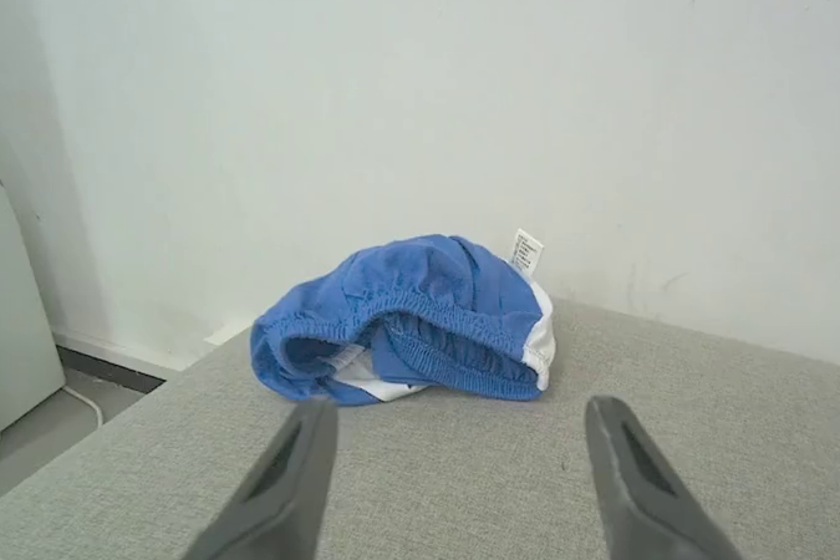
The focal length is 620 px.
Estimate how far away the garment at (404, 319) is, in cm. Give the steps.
Actual size ~ 17.8 cm
Edge pixels: (254, 324), (553, 315)
Size in the image = sqrt((553 - 254)**2 + (324 - 315)**2) = 299 px
Depth = focal length * actual size / size in the image = 620 * 17.8 / 299 = 36.9 cm
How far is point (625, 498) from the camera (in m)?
0.082
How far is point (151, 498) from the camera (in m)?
0.297
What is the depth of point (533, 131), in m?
0.592
